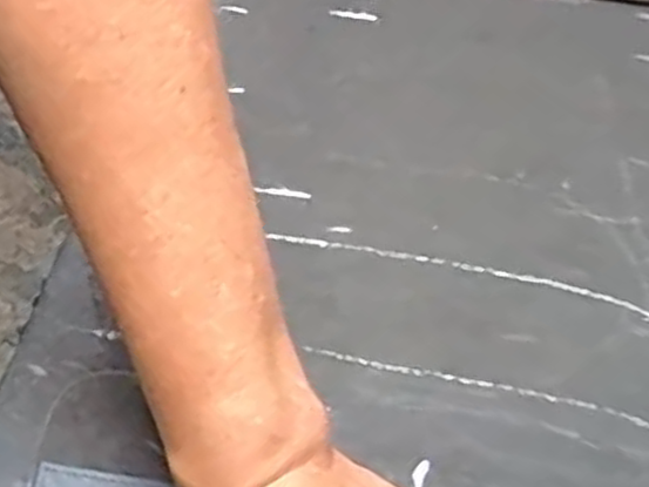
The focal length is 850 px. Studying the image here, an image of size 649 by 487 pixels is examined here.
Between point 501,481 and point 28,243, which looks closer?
point 501,481

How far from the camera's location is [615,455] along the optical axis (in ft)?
1.153

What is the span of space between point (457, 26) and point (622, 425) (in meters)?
0.297

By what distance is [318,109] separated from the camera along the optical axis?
480mm

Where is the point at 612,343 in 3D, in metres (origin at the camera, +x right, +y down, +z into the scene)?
(0.119, 0.041, 0.390)

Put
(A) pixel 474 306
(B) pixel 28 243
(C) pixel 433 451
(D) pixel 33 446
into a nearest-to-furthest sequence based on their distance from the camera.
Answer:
(D) pixel 33 446 → (C) pixel 433 451 → (A) pixel 474 306 → (B) pixel 28 243

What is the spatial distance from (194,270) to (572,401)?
0.599 ft

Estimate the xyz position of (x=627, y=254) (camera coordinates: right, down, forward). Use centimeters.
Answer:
(13.7, 0.4, 42.7)

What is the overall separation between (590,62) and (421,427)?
30.2cm

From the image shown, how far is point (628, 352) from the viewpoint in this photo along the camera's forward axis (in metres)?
0.388

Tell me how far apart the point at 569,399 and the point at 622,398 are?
0.070 ft

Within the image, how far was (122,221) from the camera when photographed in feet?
0.811

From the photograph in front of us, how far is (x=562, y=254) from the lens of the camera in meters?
0.424

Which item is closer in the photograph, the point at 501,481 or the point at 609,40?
the point at 501,481

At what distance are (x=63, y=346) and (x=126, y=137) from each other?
0.440 feet

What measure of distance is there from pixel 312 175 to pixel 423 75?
135mm

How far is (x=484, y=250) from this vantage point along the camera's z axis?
41.9 cm

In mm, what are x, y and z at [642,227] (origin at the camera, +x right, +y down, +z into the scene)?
(149, -9, 442)

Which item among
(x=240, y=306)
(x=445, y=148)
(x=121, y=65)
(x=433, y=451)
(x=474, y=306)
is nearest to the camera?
(x=121, y=65)

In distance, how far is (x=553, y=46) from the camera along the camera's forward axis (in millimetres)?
561

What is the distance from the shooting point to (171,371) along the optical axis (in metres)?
0.254

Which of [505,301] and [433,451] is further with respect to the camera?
[505,301]

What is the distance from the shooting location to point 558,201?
0.451m
